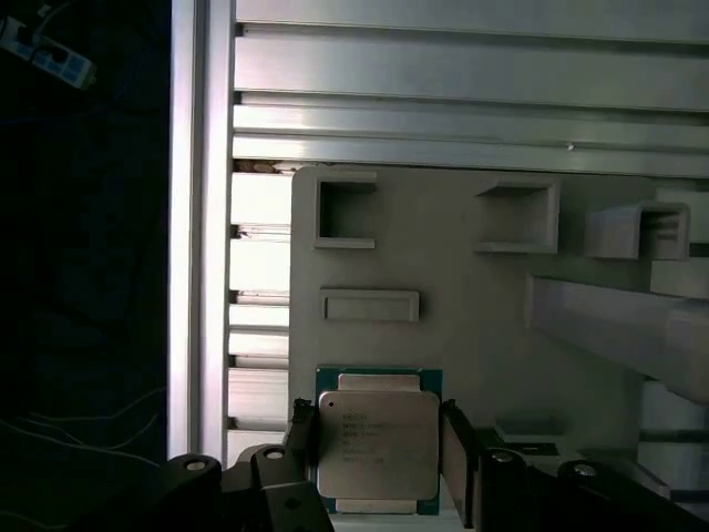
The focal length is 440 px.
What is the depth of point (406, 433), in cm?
15.2
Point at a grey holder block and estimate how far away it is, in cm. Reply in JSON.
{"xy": [648, 229], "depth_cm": 24.0}
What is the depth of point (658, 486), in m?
0.236
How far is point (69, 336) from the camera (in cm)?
110.3
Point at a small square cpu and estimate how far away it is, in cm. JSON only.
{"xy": [378, 462], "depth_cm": 15.2}
